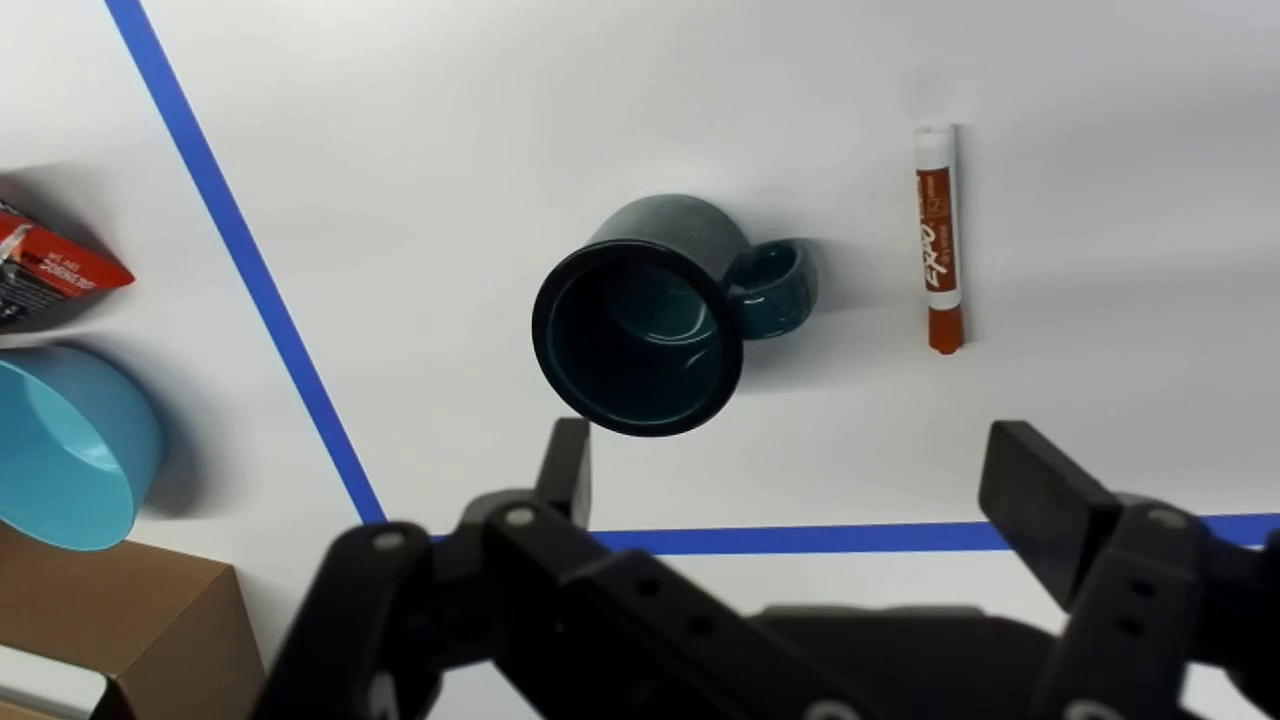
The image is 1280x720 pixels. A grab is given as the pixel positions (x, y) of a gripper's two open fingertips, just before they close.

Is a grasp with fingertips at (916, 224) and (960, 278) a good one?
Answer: No

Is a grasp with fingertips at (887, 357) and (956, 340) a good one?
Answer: No

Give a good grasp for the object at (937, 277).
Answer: [[899, 256], [979, 245]]

